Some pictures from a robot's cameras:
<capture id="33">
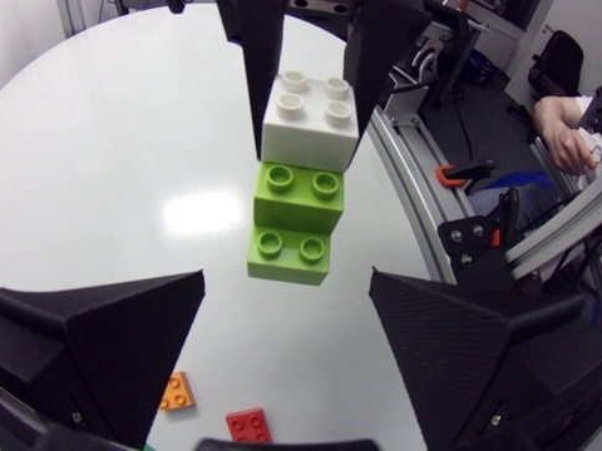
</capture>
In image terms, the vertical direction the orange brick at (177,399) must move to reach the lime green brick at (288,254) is up.
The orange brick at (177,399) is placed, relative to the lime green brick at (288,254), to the left in this shot.
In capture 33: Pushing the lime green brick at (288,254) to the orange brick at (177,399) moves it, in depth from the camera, farther
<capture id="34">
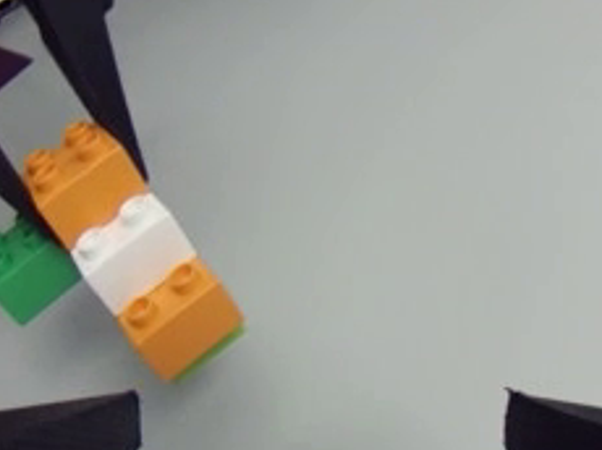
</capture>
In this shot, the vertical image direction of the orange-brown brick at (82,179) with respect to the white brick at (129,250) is up.
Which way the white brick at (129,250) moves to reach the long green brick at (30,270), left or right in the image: left.
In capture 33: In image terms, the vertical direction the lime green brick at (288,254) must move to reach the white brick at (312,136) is up.
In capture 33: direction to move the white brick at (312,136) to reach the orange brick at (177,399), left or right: left
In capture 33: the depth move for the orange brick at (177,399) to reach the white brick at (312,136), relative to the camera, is closer
